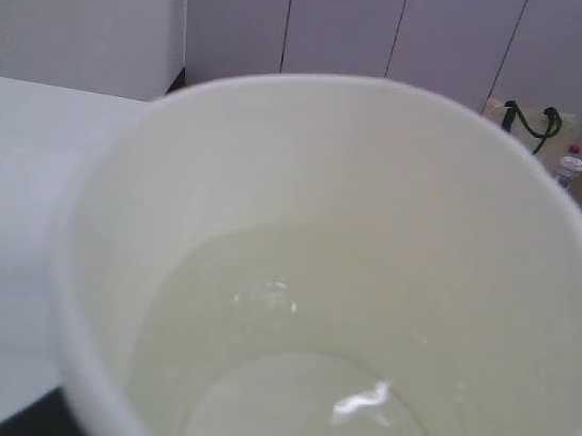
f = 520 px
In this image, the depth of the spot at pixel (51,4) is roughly 819 millimetres.
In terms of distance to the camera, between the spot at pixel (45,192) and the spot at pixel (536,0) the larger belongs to the spot at pixel (536,0).
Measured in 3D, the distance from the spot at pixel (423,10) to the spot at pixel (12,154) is 1603 millimetres.
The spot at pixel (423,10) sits 1699 millimetres from the camera.
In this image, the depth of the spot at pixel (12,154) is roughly 364 millimetres.
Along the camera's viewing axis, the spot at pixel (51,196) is 335 millimetres out.
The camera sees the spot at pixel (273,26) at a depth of 1656 millimetres.
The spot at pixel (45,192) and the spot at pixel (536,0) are 1811 millimetres apart.
